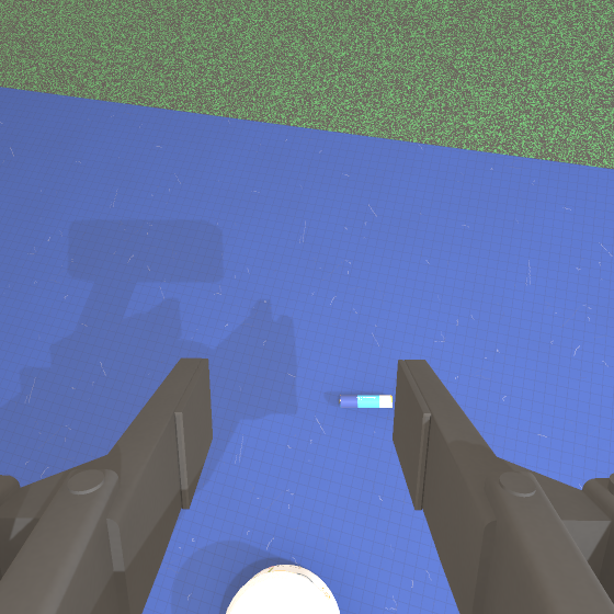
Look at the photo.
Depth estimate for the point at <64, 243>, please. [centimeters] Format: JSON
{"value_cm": 50.1}

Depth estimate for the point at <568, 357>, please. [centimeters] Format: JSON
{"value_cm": 40.1}

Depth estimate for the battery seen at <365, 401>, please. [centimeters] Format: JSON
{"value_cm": 39.9}

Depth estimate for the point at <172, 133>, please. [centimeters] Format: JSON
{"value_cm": 53.3}

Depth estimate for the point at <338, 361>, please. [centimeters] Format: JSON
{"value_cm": 42.4}

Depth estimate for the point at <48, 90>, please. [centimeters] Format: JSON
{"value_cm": 167.6}

